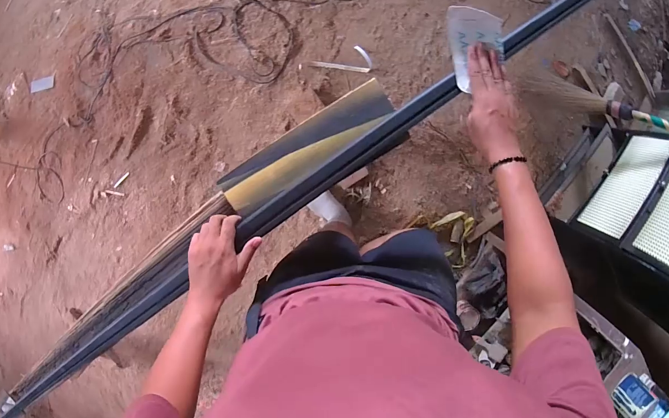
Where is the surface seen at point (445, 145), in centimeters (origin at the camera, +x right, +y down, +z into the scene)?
(47.6, -27.1, 138.3)

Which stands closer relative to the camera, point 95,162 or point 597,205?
point 597,205

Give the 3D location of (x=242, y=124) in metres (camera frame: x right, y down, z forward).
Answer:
(-0.359, -0.340, 1.290)

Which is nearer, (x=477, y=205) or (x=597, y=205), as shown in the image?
(x=597, y=205)

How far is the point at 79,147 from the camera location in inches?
47.35

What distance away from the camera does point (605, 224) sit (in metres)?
0.919

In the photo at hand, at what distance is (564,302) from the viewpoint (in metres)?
0.353

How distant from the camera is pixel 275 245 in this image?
1.425m

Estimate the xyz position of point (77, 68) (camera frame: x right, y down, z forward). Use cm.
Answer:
(-110.5, -64.5, 109.5)

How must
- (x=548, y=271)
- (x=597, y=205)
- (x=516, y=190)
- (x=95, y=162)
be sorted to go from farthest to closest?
(x=95, y=162), (x=597, y=205), (x=516, y=190), (x=548, y=271)

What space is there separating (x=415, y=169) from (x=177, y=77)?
1.040 m

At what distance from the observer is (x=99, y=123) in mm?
1190

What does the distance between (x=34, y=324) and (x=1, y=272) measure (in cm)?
39.9

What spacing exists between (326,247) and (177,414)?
1.687ft

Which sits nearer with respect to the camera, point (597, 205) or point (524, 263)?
point (524, 263)

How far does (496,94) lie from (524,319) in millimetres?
337

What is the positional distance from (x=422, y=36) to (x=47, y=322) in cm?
247.3

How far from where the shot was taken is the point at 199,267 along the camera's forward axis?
531 mm

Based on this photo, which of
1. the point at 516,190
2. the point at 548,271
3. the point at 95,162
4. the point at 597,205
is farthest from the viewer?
the point at 95,162

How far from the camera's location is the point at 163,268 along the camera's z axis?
2.128 feet

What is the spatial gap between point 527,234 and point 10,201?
214.4cm

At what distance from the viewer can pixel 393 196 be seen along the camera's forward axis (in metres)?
1.422

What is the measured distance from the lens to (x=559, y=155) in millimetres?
1408
